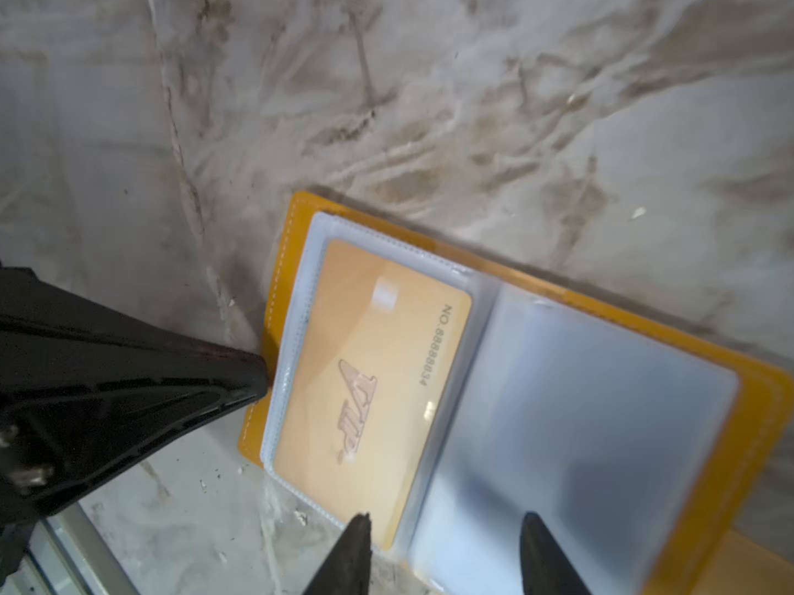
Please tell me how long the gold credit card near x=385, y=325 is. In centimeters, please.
Approx. 8.5 centimetres.
